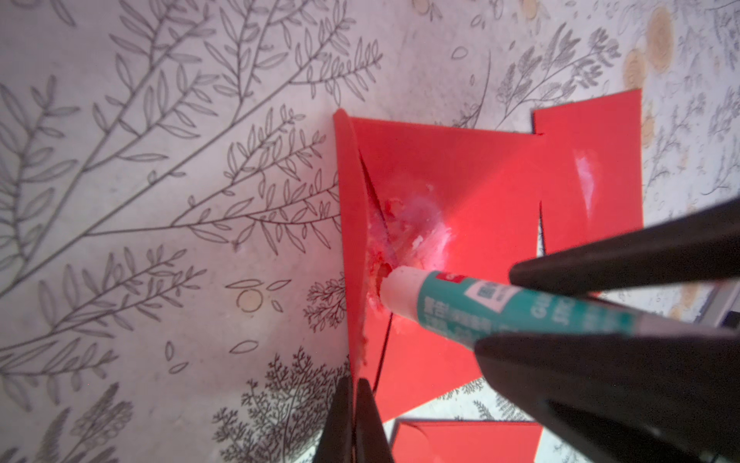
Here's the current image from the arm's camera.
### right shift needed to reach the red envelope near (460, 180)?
yes

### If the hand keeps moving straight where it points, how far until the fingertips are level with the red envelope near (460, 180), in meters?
about 0.041 meters

